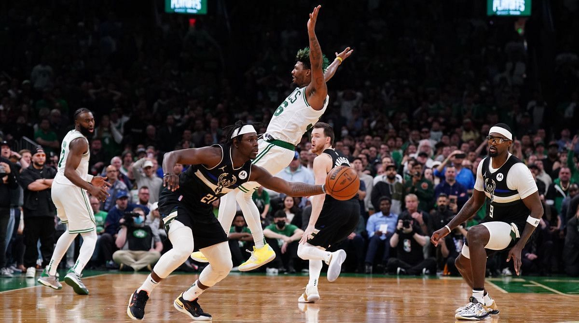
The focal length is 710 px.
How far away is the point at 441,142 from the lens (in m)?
16.1

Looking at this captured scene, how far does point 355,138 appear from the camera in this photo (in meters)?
17.8

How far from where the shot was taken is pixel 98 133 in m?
17.0

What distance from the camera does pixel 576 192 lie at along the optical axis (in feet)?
46.3

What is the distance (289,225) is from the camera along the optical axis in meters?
14.0

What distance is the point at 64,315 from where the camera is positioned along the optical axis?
24.4 feet

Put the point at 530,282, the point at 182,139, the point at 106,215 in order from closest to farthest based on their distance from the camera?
the point at 530,282, the point at 106,215, the point at 182,139

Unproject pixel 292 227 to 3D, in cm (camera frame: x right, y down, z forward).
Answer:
(5, 130, 1401)

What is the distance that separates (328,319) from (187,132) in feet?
33.5

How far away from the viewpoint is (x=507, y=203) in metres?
7.83

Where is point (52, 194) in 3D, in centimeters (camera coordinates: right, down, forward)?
(-328, 46, 985)

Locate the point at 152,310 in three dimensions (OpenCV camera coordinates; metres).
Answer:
(-1.52, 1.65, 7.91)

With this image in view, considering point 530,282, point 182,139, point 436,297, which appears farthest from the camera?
point 182,139

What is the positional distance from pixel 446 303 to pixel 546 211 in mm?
6211

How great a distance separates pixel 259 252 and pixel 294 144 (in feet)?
4.50

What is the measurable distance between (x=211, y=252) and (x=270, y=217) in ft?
24.1

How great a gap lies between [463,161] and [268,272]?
4.79m

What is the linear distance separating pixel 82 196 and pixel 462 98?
40.6ft

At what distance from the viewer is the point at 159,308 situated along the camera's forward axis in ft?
26.4

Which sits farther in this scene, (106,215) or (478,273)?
(106,215)

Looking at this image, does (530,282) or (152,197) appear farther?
(152,197)

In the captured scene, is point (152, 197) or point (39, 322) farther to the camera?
point (152, 197)

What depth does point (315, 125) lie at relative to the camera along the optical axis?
9.09 metres
